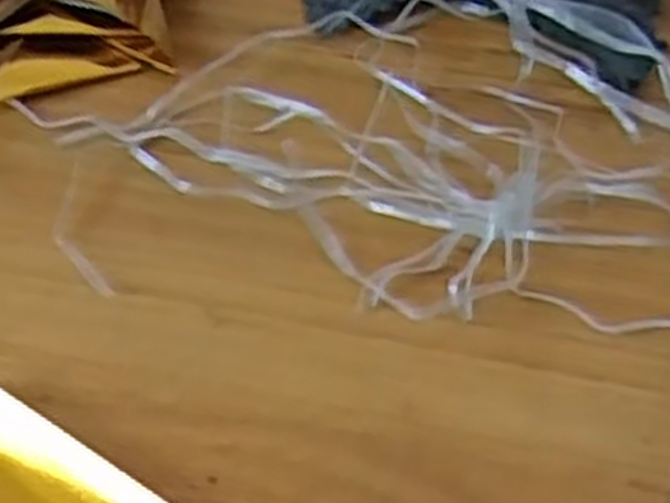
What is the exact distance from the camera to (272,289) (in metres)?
0.45

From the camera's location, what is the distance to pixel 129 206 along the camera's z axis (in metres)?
0.47

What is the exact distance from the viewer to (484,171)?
47.1cm

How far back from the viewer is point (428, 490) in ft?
1.29

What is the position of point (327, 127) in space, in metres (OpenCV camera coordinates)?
(-0.003, -0.054, 0.484)

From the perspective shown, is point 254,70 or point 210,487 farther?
point 254,70

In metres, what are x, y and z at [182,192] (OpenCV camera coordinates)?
(-0.065, -0.025, 0.478)

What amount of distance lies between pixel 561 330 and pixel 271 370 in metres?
0.11

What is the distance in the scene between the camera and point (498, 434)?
402 millimetres

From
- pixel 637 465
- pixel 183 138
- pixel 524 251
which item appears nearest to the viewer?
pixel 637 465

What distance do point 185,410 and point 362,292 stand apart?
0.268 feet

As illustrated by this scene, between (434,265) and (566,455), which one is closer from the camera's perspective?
(566,455)

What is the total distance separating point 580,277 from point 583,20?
0.410 feet

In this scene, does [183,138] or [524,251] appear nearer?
[524,251]

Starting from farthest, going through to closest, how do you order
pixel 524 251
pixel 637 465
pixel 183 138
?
1. pixel 183 138
2. pixel 524 251
3. pixel 637 465

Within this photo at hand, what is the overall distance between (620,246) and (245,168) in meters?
0.16

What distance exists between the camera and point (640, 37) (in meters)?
0.48

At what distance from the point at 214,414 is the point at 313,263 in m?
0.07

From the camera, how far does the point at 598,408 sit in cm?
40.8

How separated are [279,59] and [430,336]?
0.16m

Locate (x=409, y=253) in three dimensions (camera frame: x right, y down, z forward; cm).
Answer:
(3.0, 0.1, 44.5)

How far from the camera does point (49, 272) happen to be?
460 millimetres

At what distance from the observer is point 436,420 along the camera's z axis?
406mm
